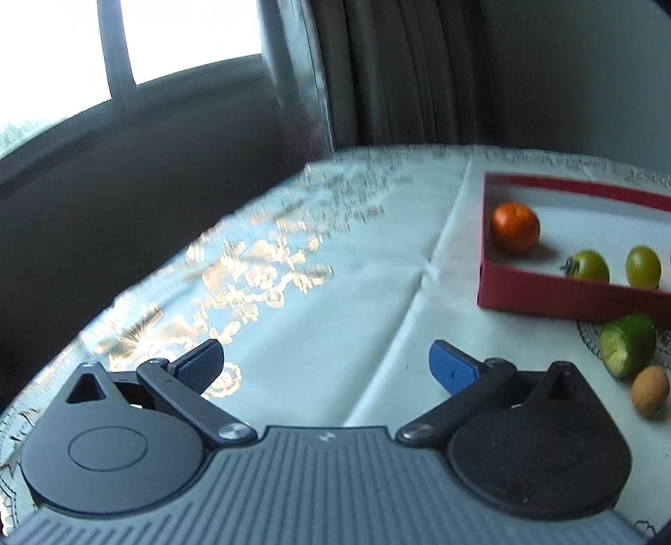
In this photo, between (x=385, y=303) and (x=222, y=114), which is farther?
(x=222, y=114)

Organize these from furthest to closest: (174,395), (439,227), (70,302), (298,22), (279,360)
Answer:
(70,302) > (298,22) > (439,227) > (279,360) > (174,395)

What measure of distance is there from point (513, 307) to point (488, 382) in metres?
0.115

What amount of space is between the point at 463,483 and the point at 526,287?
152 millimetres

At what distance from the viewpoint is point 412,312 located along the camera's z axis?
20.0cm

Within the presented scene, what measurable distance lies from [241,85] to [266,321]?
70.6 centimetres

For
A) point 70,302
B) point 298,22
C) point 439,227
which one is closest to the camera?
point 439,227

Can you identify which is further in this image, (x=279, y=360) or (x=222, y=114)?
(x=222, y=114)

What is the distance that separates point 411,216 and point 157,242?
633 mm

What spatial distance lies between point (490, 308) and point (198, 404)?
17.9 centimetres

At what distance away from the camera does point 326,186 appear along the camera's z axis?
454 millimetres

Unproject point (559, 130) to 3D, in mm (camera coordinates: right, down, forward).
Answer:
(875, -511, 851)

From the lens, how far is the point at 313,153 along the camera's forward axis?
70.1 cm

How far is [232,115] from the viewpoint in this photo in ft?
2.308

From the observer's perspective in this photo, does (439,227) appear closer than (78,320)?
Yes

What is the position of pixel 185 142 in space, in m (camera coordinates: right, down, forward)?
(-0.342, -0.300, 0.663)

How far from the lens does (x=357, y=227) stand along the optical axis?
0.318 meters

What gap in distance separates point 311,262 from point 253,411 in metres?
0.149

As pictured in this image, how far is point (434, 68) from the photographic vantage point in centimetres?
73.9

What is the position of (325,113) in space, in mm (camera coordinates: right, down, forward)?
(-3, -340, 637)

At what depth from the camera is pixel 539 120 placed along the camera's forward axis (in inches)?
35.49

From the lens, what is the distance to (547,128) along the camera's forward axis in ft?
2.917

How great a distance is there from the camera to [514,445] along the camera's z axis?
4.7 centimetres
